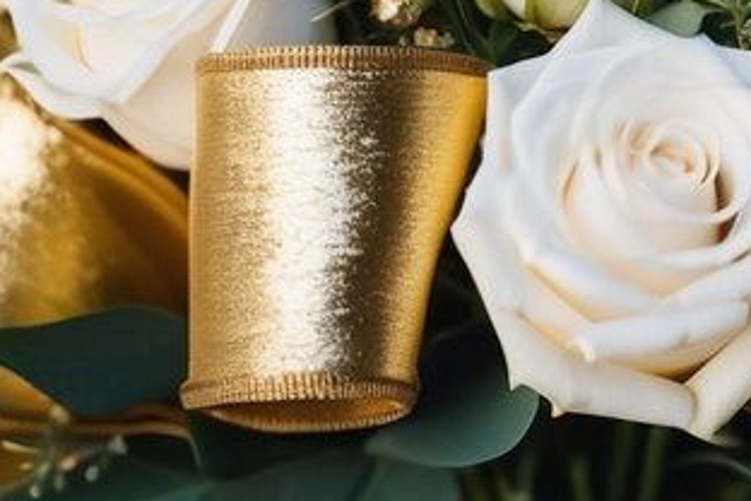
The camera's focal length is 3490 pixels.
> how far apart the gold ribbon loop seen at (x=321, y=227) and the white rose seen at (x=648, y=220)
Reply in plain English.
It comes to 63 millimeters.
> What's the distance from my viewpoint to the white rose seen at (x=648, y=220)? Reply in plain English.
Roughly 552 millimeters.
